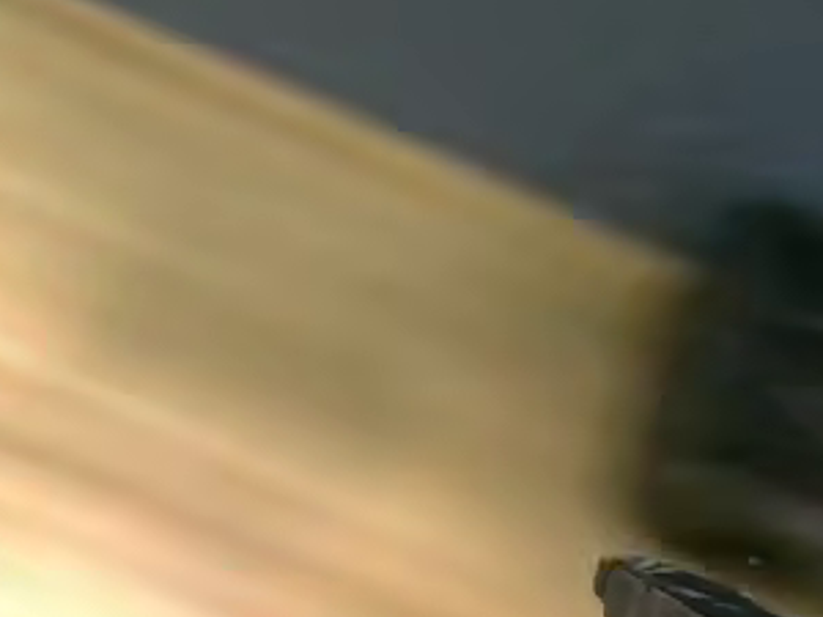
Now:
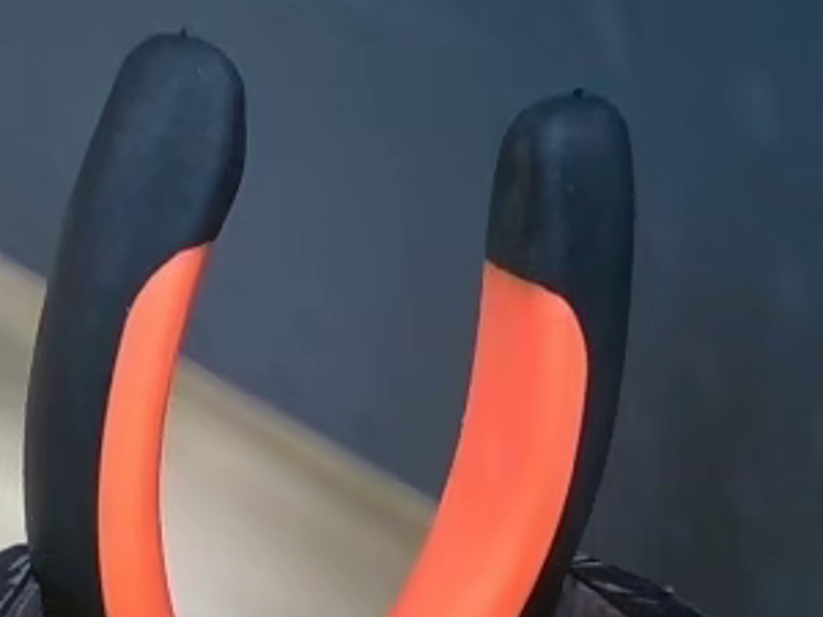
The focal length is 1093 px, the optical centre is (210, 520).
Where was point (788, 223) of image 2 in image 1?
out of view
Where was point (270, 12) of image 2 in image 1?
out of view
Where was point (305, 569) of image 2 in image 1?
out of view
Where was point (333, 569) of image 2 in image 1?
out of view
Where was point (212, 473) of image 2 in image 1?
out of view
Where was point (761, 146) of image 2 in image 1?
out of view
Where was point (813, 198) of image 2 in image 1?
out of view
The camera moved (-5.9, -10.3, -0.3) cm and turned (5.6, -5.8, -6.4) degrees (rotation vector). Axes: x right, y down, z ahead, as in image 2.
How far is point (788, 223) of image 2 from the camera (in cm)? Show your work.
Same point in image 1: out of view, so can't triangulate
Depth by eye ≈ 17.1 cm
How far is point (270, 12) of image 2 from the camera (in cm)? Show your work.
Same point in image 1: out of view, so can't triangulate
Depth by eye ≈ 18.8 cm
